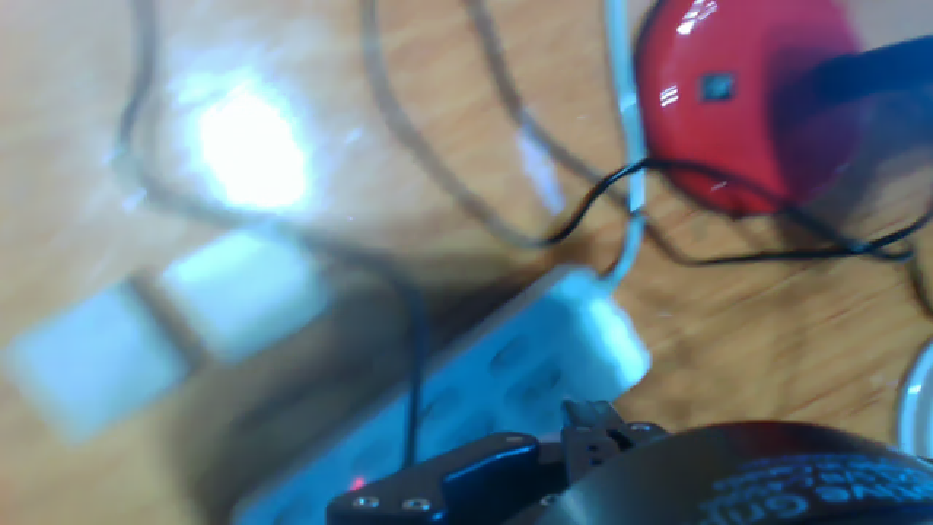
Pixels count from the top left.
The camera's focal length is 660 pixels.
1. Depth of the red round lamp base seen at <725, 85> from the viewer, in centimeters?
approx. 35.1 cm
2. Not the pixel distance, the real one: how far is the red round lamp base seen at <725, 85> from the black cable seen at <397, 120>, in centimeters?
approx. 17.4 cm
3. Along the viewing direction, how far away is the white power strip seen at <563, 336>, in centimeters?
approx. 33.2 cm
